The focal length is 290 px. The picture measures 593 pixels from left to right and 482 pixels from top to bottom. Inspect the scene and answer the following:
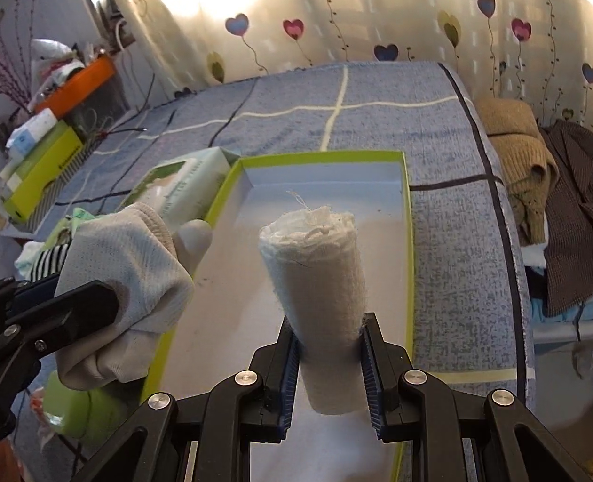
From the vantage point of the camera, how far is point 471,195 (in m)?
0.199

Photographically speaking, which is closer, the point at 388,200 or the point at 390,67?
the point at 388,200

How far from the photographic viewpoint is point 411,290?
0.147m

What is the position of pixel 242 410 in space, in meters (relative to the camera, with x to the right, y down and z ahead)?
(-0.016, 0.046, 0.069)

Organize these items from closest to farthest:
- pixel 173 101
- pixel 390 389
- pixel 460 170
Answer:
pixel 390 389 → pixel 460 170 → pixel 173 101

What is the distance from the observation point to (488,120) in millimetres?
367

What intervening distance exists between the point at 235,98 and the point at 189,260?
41.8 centimetres

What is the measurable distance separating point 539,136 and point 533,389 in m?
0.416

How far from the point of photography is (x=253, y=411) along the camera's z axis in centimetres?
7.0

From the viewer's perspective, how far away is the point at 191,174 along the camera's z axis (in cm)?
22.4

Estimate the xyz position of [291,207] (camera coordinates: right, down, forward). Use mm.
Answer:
(-4, -29, 253)

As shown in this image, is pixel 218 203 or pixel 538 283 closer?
pixel 218 203

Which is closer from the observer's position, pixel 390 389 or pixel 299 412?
pixel 390 389

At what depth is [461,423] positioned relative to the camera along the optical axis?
0.057 metres

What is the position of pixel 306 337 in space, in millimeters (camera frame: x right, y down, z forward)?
(3, 35, 100)

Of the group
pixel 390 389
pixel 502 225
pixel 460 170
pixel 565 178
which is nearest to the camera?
pixel 390 389

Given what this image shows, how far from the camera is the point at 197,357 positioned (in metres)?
0.186

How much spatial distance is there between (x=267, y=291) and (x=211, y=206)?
8.7 cm

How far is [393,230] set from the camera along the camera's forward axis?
0.212 meters

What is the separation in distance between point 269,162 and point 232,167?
0.124ft

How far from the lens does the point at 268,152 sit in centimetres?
31.7

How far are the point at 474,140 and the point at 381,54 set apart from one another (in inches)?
13.31

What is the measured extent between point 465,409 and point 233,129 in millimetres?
402
